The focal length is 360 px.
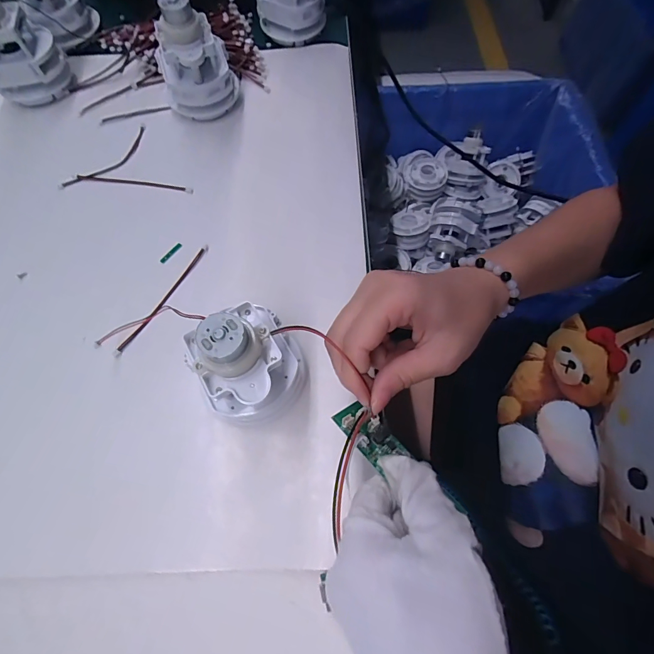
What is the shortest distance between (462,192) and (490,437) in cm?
46.7

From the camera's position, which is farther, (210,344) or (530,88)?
(530,88)

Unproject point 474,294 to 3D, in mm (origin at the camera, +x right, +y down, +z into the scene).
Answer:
(81, -18, 199)

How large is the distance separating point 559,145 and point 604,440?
570 millimetres

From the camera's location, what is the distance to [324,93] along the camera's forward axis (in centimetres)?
36.9

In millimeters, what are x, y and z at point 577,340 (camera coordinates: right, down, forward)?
(214, 12, 312)

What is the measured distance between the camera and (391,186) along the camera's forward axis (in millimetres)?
650

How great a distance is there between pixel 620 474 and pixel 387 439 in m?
0.189

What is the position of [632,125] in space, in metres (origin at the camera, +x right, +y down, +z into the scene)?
(1.219, -0.806, 1.456)

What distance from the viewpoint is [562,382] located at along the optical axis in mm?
331

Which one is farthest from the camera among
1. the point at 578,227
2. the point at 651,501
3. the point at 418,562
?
the point at 578,227

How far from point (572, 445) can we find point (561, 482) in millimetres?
32

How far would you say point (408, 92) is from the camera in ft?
2.045

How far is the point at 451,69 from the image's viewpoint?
114.0 centimetres

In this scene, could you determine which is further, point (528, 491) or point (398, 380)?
point (528, 491)

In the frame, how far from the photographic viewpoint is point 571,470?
307 mm

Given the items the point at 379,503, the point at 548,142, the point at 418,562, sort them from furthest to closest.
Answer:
the point at 548,142
the point at 379,503
the point at 418,562

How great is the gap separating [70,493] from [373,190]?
0.614m

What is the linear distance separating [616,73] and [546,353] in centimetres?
168.5

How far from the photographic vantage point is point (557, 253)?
0.246 m

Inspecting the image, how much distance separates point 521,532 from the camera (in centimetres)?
31.0

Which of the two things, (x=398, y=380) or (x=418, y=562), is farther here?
(x=398, y=380)

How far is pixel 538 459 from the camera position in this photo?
319mm
